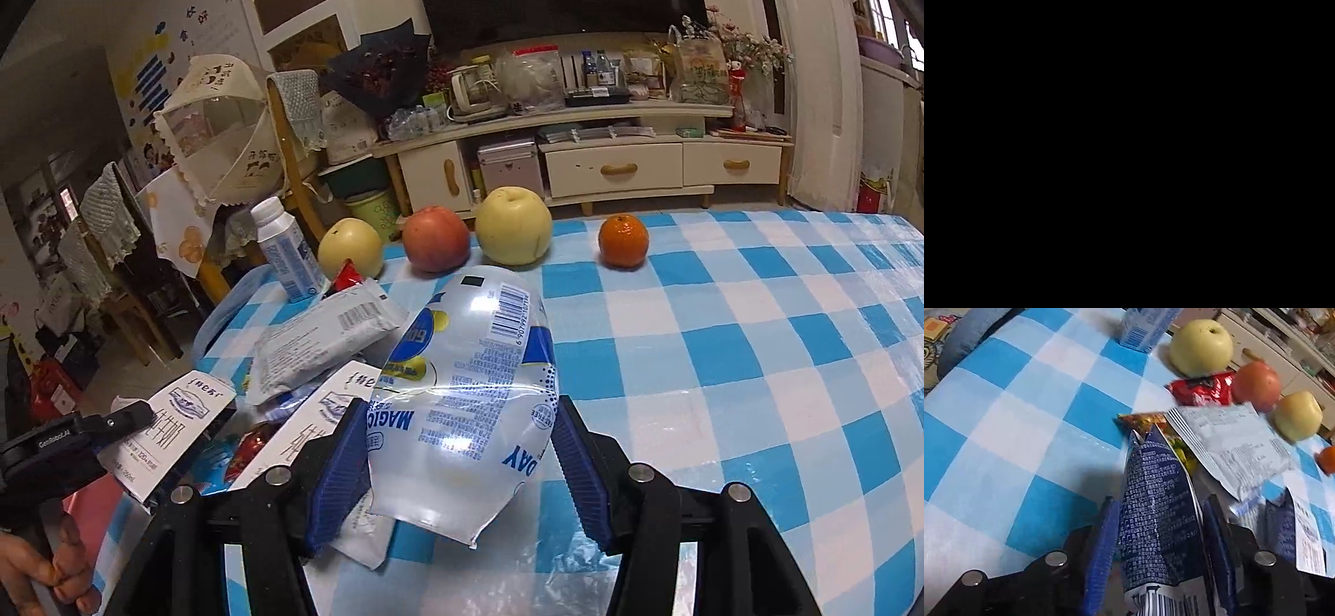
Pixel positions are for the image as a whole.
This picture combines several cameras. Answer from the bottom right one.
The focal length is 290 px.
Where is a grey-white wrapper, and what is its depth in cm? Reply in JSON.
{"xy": [1232, 448], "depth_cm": 23.4}
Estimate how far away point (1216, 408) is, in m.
0.267
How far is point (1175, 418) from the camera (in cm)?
24.3
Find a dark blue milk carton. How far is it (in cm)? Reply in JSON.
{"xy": [1161, 548], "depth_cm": 10.6}
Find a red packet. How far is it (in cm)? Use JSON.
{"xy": [1203, 389], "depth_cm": 32.5}
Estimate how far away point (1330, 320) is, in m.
1.380
